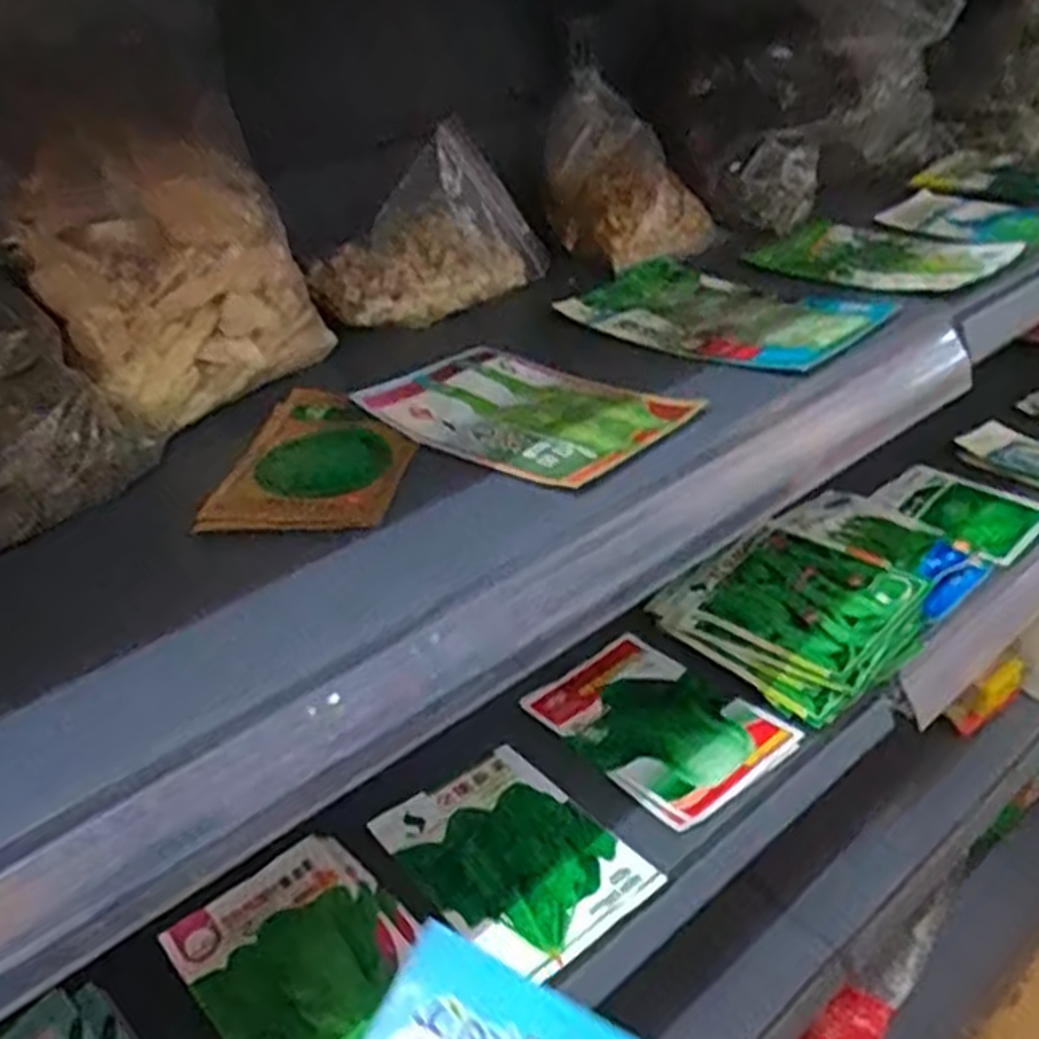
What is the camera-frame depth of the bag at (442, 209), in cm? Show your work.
Opposite edges: (319, 307), (502, 181)
True size across the view: about 16.7 cm
Size in the image = sqrt((502 - 319)^2 + (307 - 181)^2) = 222 px
Focal length: about 980 px
Distance = focal length * true size / size in the image = 980 * 16.7 / 222 = 73.7 cm
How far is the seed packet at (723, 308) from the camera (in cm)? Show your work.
Opposite edges: (552, 306), (896, 308)
True size across the view: about 24.4 cm
Size in the image = sqrt((896 - 552)^2 + (308 - 306)^2) = 344 px
Distance = focal length * true size / size in the image = 980 * 24.4 / 344 = 69.5 cm
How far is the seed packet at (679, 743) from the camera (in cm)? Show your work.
Opposite edges: (521, 700), (804, 736)
True size across the view: about 23.3 cm
Size in the image = sqrt((804 - 521)^2 + (736 - 700)^2) = 285 px
Distance = focal length * true size / size in the image = 980 * 23.3 / 285 = 80.1 cm
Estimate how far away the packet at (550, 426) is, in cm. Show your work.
Opposite edges: (351, 395), (704, 409)
True size across the view: about 20.7 cm
Size in the image = sqrt((704 - 351)^2 + (409 - 395)^2) = 353 px
Distance = focal length * true size / size in the image = 980 * 20.7 / 353 = 57.5 cm
